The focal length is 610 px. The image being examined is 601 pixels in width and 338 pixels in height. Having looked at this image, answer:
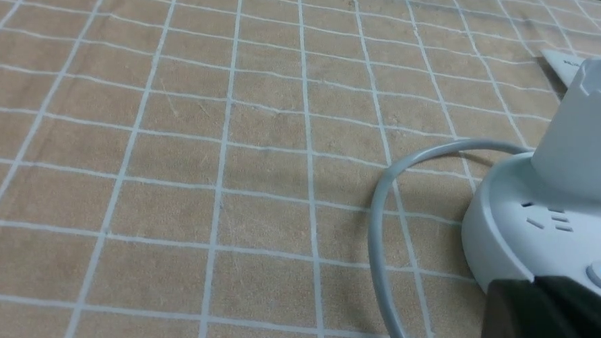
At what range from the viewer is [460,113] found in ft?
1.468

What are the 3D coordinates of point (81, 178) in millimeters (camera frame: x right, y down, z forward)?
(-119, 5, 332)

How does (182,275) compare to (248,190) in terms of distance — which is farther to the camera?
(248,190)

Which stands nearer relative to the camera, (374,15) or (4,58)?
(4,58)

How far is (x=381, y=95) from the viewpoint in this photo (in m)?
0.450

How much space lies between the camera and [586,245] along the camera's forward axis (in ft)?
0.962

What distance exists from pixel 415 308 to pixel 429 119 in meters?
0.182

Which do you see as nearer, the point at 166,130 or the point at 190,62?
the point at 166,130

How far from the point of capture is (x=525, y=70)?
0.519 meters

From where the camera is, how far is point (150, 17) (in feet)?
1.600

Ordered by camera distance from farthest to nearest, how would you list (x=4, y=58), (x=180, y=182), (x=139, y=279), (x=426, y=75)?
(x=426, y=75)
(x=4, y=58)
(x=180, y=182)
(x=139, y=279)

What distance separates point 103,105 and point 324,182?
0.150 metres

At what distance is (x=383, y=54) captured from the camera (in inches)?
19.78

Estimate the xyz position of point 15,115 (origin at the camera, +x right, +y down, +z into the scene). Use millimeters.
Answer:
(-170, -32, 365)

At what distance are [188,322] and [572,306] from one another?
20.0cm

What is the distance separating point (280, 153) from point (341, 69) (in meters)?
0.125

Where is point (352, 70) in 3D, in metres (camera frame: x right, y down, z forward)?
(0.041, -0.077, 0.474)

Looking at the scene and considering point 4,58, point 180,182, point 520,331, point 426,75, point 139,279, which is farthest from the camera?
point 426,75

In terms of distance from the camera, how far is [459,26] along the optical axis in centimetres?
57.1

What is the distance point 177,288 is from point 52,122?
0.149 meters

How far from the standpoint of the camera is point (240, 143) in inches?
14.87

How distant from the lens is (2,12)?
1.504 feet

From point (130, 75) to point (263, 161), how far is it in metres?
0.123
